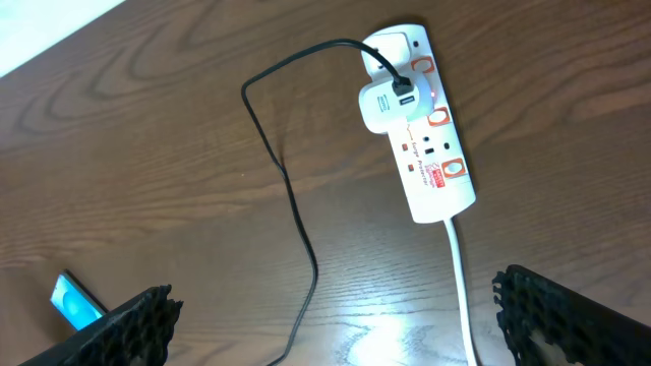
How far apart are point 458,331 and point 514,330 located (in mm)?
333

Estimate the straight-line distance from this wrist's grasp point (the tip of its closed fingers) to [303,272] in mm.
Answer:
333

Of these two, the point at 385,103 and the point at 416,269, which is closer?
the point at 385,103

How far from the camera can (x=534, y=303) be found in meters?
0.076

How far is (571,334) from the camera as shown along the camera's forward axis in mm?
64

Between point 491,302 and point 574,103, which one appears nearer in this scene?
point 491,302

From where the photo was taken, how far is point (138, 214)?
509 millimetres

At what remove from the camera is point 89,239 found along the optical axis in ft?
1.811

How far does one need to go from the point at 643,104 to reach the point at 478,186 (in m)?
0.153

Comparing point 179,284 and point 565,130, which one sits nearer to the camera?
point 565,130

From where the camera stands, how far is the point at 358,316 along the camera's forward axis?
1.300 feet

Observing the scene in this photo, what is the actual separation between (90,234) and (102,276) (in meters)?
0.073

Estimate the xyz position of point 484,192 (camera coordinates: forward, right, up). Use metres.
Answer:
(0.344, 0.170, -0.012)

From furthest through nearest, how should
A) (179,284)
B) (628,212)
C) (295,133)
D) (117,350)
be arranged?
1. (179,284)
2. (295,133)
3. (628,212)
4. (117,350)

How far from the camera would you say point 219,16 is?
1.433 feet

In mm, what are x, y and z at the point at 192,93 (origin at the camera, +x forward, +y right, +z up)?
(460, -181, 124)

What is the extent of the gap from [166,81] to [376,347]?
17.95 inches

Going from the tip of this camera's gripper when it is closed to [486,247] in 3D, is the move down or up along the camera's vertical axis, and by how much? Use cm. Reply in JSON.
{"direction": "down", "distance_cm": 3.5}

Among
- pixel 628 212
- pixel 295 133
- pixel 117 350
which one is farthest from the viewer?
pixel 295 133

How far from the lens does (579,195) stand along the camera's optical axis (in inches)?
12.34

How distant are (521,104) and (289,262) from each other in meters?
0.317

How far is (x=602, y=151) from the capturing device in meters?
0.305

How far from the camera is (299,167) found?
0.410 metres

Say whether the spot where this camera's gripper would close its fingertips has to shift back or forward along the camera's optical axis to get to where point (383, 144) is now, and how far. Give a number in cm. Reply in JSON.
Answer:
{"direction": "forward", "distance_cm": 27.8}

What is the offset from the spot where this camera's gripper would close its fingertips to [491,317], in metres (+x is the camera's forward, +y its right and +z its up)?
(-0.015, 0.041, 0.002)

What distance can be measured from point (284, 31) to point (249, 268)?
1.019 feet

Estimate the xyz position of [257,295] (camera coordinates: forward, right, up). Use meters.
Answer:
(0.442, -0.087, -0.153)
